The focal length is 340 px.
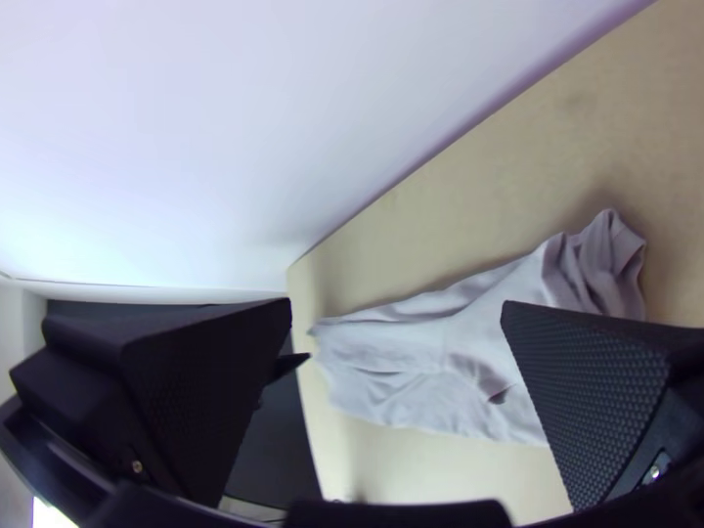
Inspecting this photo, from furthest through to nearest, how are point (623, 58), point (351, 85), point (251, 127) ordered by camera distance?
1. point (251, 127)
2. point (351, 85)
3. point (623, 58)

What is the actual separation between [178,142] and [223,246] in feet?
1.409

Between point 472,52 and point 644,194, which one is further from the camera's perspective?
point 472,52

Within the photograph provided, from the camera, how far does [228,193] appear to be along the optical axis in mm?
483

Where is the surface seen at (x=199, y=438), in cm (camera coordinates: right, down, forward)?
(-3.5, 4.0, 6.4)

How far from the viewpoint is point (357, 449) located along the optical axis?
0.623 m

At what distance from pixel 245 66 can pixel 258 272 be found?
0.818 meters

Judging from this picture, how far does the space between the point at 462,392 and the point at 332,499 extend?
74.8cm

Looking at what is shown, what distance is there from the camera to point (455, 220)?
0.361 m

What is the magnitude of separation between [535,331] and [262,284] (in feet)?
3.892

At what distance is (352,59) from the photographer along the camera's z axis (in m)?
0.258

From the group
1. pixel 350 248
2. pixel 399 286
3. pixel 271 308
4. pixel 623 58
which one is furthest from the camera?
pixel 350 248

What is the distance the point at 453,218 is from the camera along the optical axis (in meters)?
0.363

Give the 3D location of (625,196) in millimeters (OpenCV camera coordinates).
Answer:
(201, -45, 185)

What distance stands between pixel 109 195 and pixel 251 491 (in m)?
1.702

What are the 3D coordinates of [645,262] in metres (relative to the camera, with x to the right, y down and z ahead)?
(0.208, 0.007, 0.173)

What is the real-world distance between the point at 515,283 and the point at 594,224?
0.088m

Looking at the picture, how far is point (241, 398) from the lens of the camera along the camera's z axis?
0.263 ft

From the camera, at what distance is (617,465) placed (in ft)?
0.139

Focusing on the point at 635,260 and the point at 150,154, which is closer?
the point at 635,260

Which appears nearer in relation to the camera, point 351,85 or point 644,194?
point 644,194

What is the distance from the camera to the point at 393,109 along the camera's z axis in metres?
0.335

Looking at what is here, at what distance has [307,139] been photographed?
37.8 centimetres
